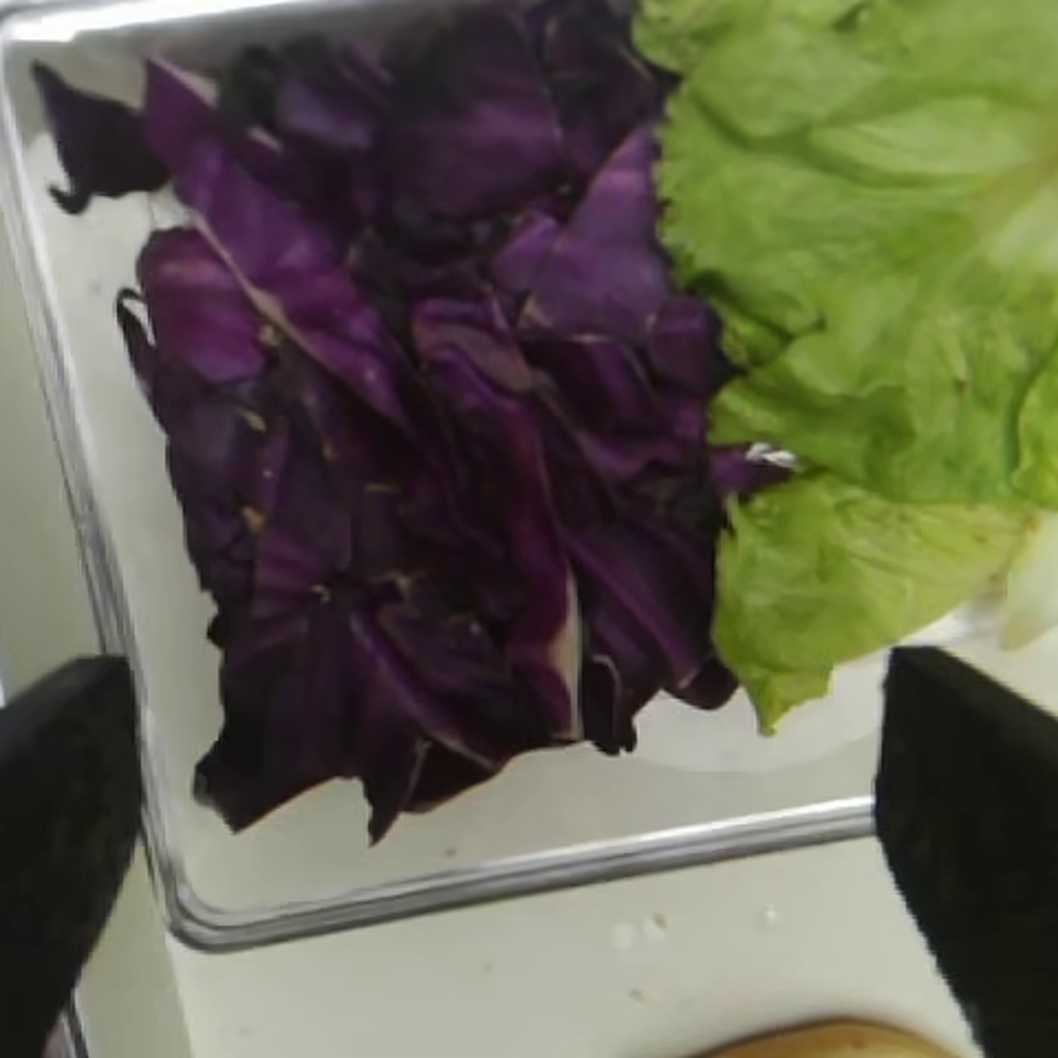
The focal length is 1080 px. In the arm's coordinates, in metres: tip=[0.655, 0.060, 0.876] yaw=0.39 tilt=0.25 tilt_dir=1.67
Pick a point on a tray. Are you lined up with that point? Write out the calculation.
Tray: at (576, 816)
Going straight down, the gripper lands at: (479, 594)
Offset right in the image ≈ 0.020 m
Offset up in the image ≈ -0.049 m
Image right, in the arm's axes = (cos(yaw), sin(yaw)) = (cos(0.39), sin(0.39)) = (0.925, 0.380)
Image up, in the arm's axes = (-sin(yaw), cos(yaw)) = (-0.380, 0.925)
Move = offset right × image right + offset up × image up = 0.020 × (0.925, 0.380) + (-0.049) × (-0.380, 0.925) = (0.037, -0.038) m
New position = tip + move = (0.655, 0.060) + (0.037, -0.038) = (0.692, 0.022) m
Distance to move = √(0.037² + (-0.038)²) = 0.053 m
Lined up (within 0.02 m)? 0.053 ≥ 0.02, so no
